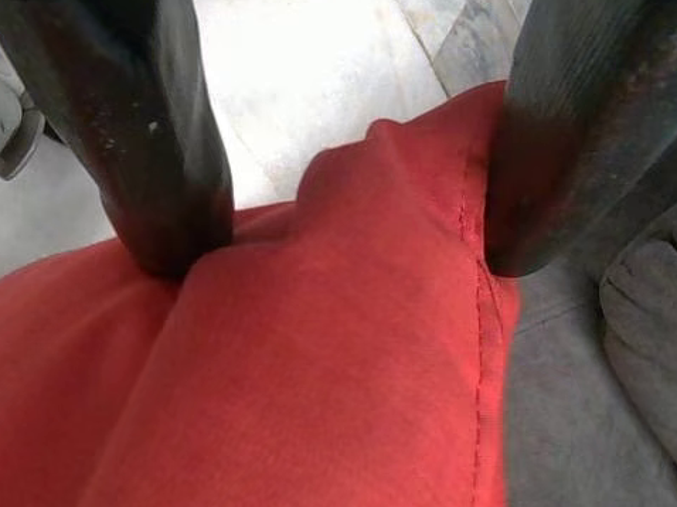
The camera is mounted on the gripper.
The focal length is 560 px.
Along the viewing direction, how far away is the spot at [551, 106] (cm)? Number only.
6.9

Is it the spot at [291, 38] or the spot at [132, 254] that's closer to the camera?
spot at [132, 254]

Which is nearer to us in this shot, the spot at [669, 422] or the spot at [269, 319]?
spot at [269, 319]

